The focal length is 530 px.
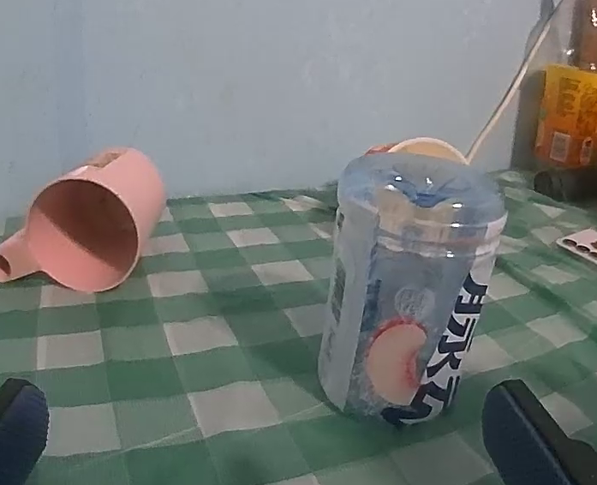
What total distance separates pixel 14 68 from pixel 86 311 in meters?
0.222

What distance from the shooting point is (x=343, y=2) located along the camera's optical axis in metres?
0.465

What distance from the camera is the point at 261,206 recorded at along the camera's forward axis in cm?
46.3

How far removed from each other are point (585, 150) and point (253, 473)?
566mm

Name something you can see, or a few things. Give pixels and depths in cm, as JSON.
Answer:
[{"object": "pink mug", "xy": [86, 222], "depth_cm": 34.7}, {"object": "green checked table", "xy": [138, 475], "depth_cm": 18.7}]

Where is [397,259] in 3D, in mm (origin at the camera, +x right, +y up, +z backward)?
(36, -6, -191)

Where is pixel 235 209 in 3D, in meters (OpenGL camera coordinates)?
(-0.054, 0.028, -0.454)

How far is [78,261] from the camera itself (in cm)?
32.3

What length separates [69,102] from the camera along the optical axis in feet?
1.298

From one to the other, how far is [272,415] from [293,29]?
354 mm

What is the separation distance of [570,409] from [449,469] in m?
0.083

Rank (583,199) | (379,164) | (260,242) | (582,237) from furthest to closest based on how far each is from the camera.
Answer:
(583,199) > (582,237) > (260,242) > (379,164)

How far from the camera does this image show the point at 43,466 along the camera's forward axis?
0.594 ft

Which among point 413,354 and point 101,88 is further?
point 101,88

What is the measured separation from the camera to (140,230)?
0.300m

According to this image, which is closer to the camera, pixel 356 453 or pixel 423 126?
pixel 356 453

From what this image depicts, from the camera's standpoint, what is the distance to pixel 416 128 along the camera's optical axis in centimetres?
56.0

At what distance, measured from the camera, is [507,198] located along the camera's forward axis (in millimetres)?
521
